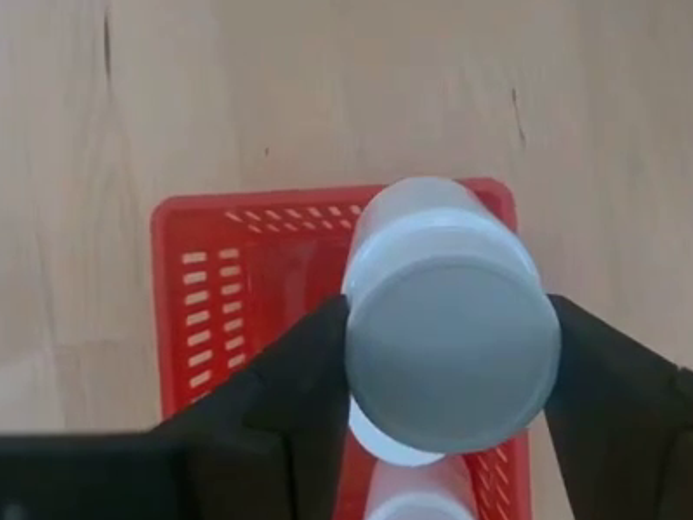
1. Give me the range from the camera to the point at (x=558, y=216). Measure in centimeters. Leave out the unit.
22.2
2. Can you tell how far the white pill bottle @ (x=447, y=336) is from the camera (centimeters)? Leave out the unit.
8.4
3. Are the camera and the point at (x=9, y=317) separated by more than 10 centimetres?
Yes.
